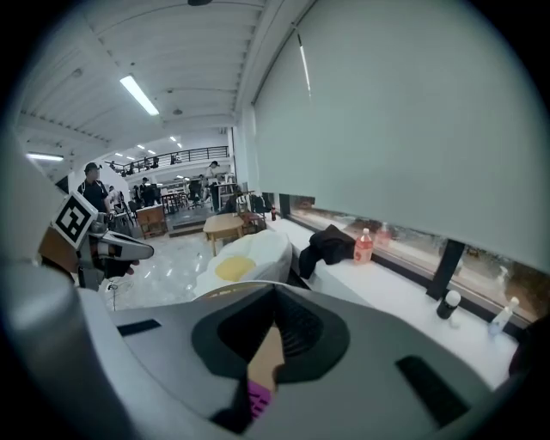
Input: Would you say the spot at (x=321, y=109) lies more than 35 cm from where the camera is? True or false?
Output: true
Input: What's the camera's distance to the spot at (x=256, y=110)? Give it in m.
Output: 1.969
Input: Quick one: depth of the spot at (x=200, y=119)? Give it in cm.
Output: 254.6
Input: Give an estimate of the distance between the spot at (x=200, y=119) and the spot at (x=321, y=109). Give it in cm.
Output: 347.7
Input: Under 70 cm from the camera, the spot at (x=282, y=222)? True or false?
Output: false
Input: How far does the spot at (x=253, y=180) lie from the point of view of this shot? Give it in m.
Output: 2.491
